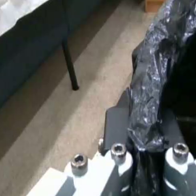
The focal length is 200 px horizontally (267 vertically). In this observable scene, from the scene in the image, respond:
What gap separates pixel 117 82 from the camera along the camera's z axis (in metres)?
0.839

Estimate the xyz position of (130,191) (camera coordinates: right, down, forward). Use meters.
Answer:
(0.016, 0.034, 0.093)

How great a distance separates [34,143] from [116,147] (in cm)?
65.0

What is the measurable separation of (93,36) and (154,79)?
110.9 centimetres

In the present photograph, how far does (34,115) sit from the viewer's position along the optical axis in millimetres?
799

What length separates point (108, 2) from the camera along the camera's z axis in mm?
1515

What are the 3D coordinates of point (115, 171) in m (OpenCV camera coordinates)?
(0.008, 0.024, 0.085)

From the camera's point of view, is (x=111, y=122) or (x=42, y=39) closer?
(x=111, y=122)

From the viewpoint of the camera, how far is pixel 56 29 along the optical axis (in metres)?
0.680

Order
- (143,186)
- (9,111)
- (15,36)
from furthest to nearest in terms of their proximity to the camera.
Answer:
(9,111) → (15,36) → (143,186)

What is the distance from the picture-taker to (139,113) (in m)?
0.098

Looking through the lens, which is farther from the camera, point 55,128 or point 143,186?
point 55,128

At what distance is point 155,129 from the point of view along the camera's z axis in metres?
0.095

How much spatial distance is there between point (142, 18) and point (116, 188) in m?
1.246

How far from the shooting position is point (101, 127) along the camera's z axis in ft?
2.251

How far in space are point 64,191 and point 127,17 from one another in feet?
4.221

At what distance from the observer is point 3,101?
526mm
